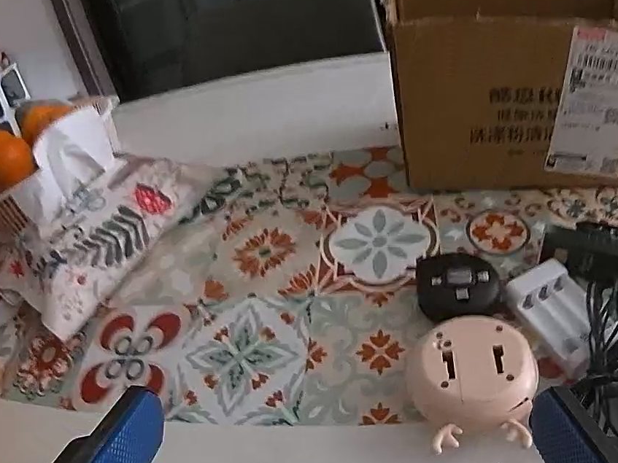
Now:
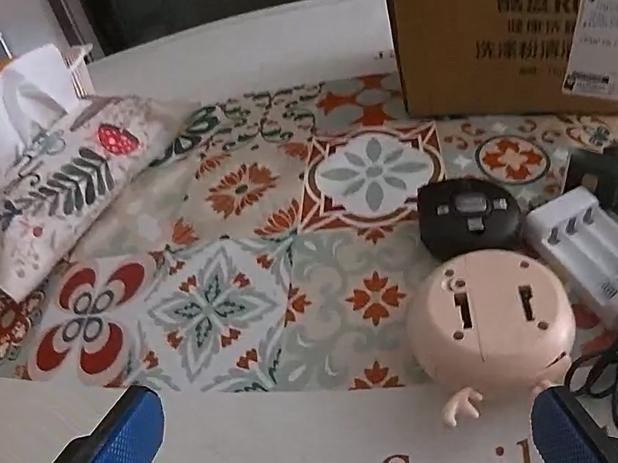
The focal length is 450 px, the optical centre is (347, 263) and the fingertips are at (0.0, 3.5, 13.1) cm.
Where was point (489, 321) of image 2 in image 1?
[468, 373]
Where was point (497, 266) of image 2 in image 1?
[477, 330]
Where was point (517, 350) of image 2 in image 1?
[490, 396]
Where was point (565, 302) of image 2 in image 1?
[530, 359]
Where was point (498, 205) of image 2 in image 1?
[482, 277]
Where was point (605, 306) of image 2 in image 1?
[566, 360]
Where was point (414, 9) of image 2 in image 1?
[418, 101]
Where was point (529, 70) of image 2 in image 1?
[516, 152]
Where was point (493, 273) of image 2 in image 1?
[473, 335]
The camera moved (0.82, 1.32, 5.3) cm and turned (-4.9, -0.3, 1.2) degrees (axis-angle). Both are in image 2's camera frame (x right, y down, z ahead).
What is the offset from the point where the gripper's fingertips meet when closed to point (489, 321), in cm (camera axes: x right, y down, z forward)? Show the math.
Same point in image 1: (468, 373)
Lens distortion: too large to triangulate
Depth ≈ 16.7 cm
Right of the camera ≈ 5.5 cm
Down from the camera ≈ 2.2 cm
From the fingertips = (right, down, depth) - fingertips = (5.5, 2.2, 16.7) - (0.0, 3.5, 13.1) = (5.5, -1.3, 3.6) cm
If I closed now, would that point be between the fingertips? no
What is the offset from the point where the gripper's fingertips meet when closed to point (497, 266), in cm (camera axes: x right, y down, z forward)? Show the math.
Same point in image 1: (477, 330)
Lens distortion: too large to triangulate
Depth ≈ 18.6 cm
Right of the camera ≈ 6.5 cm
Down from the camera ≈ 0.1 cm
From the fingertips = (right, down, depth) - fingertips = (6.5, 0.1, 18.6) - (0.0, 3.5, 13.1) = (6.5, -3.4, 5.5) cm
If I closed now, would that point be between the fingertips? no
